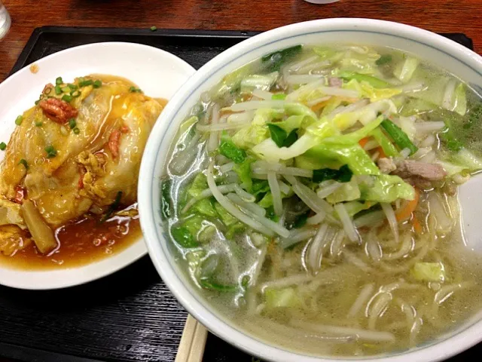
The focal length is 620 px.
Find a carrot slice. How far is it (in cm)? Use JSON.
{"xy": [408, 208], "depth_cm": 36.1}
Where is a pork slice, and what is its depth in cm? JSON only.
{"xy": [419, 170], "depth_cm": 35.9}
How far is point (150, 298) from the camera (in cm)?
44.5
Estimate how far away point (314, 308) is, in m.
0.350
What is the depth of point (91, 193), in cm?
49.4
